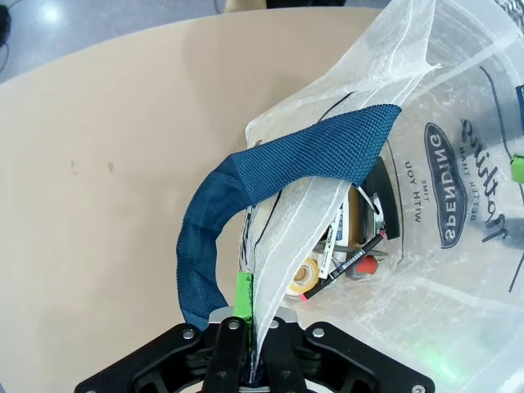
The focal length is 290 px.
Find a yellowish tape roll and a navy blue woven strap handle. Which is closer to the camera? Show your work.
Yellowish tape roll: at (306, 277), depth ≈ 22.8 cm
Navy blue woven strap handle: at (339, 147), depth ≈ 10.5 cm
Comparison: 10.5 < 22.8
Answer: navy blue woven strap handle
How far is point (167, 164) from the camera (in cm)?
37.2
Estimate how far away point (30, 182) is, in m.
0.33
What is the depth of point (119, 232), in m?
0.36
